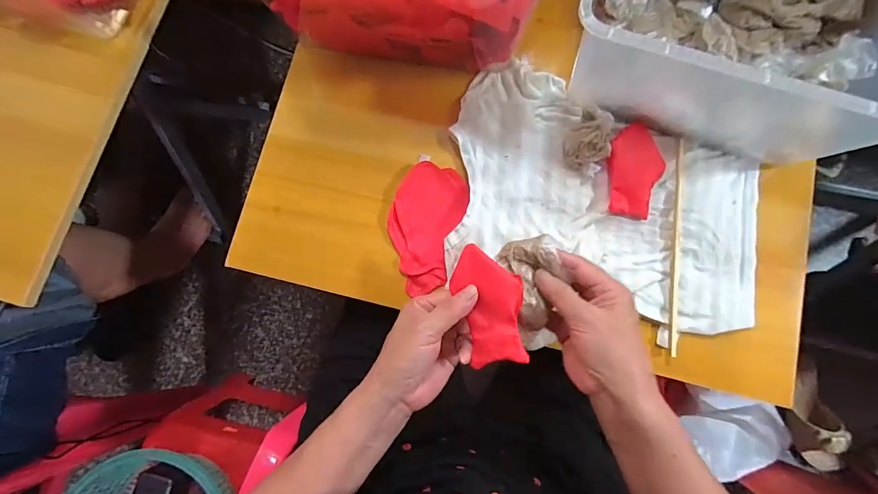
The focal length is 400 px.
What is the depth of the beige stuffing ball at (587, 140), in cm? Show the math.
Edges: (604, 110), (575, 170)
Physical size ≈ 7.1 cm
Size in pixels = sqrt((604 - 575)^2 + (170 - 110)^2) = 67 px
Depth = focal length * physical size / size in pixels = 400 * 7.1 / 67 = 42.4 cm
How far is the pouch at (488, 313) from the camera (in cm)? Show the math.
Edges: (468, 244), (483, 367)
Physical size ≈ 10.5 cm
Size in pixels = sqrt((483 - 468)^2 + (367 - 244)^2) = 124 px
Depth = focal length * physical size / size in pixels = 400 * 10.5 / 124 = 33.9 cm
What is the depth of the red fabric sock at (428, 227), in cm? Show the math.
Edges: (445, 168), (409, 297)
Physical size ≈ 14.4 cm
Size in pixels = sqrt((445 - 409)^2 + (297 - 168)^2) = 134 px
Depth = focal length * physical size / size in pixels = 400 * 14.4 / 134 = 43.0 cm
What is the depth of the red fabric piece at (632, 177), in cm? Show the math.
Edges: (645, 126), (624, 216)
Physical size ≈ 9.9 cm
Size in pixels = sqrt((645 - 624)^2 + (216 - 126)^2) = 92 px
Depth = focal length * physical size / size in pixels = 400 * 9.9 / 92 = 43.0 cm
